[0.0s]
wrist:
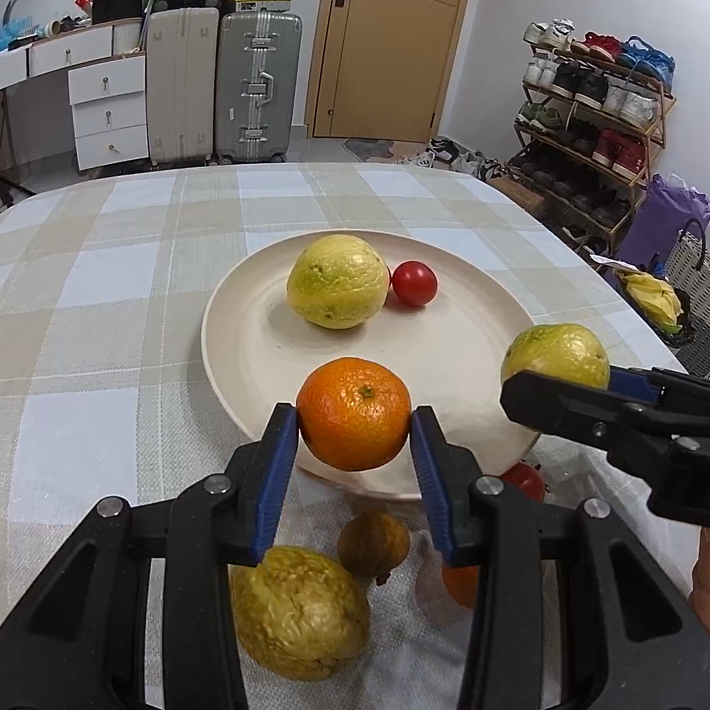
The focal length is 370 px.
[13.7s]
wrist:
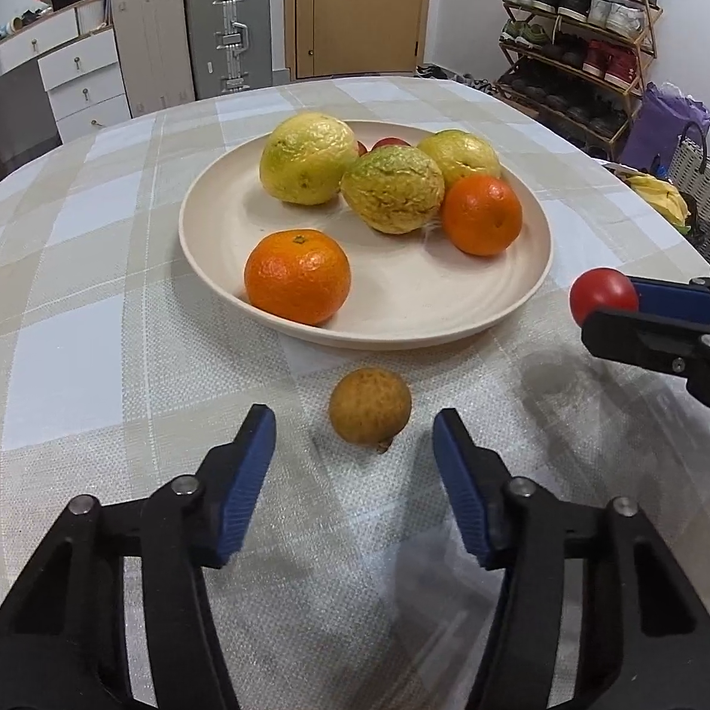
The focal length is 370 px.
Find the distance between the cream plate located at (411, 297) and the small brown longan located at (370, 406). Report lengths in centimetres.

8.4

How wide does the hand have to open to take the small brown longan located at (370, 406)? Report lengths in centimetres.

3.1

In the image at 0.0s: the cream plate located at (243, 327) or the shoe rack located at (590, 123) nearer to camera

cream plate

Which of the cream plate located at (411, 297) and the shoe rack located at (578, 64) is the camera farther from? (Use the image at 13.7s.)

shoe rack

